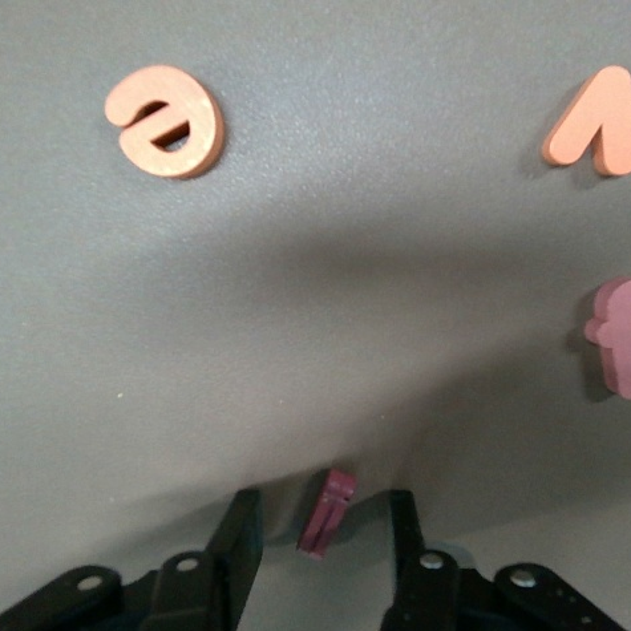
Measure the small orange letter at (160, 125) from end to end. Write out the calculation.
Real span: about 2.5 cm
Endpoints: (122, 148), (212, 97)
Span in pixels = sqrt((212 - 122)^2 + (148 - 97)^2) = 103 px
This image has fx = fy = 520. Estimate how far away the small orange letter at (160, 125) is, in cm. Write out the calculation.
Depth = focal length * real span / span in pixels = 520 * 2.5 / 103 = 12.6 cm
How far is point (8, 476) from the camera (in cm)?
15.1
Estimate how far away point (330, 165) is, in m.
0.133
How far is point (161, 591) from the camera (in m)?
0.104
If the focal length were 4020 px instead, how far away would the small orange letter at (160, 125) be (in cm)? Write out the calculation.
Depth = focal length * real span / span in pixels = 4020 * 2.5 / 103 = 97.6 cm
